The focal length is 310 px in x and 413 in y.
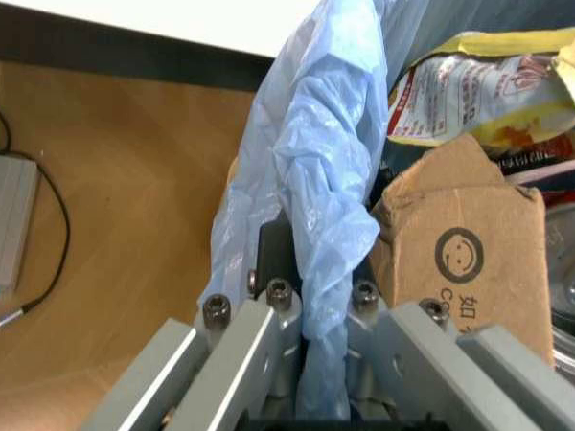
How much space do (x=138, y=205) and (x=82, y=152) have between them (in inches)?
7.68

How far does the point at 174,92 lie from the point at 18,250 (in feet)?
2.016

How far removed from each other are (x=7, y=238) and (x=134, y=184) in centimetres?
31.8

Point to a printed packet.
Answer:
[482, 79]

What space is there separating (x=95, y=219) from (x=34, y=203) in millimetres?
142

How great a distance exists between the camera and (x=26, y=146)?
82.2 cm

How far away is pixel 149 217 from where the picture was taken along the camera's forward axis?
3.017ft

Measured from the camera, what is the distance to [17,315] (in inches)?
27.46

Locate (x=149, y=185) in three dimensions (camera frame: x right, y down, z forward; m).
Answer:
(-0.432, -0.071, 0.954)

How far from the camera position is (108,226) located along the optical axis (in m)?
0.858

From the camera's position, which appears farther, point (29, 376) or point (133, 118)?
point (133, 118)

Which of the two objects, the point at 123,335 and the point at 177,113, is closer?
the point at 123,335

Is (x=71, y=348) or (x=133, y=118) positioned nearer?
(x=71, y=348)

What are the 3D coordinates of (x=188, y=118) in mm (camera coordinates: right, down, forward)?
(-358, -263, 1108)

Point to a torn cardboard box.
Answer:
(463, 260)

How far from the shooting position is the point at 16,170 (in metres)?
0.756

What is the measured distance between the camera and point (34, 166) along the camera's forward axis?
778mm

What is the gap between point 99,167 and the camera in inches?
35.39

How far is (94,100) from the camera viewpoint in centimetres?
96.0
